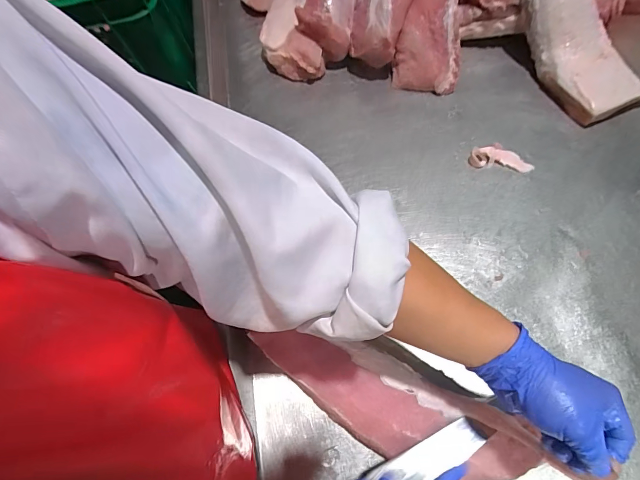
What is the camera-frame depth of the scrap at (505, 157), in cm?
61.6
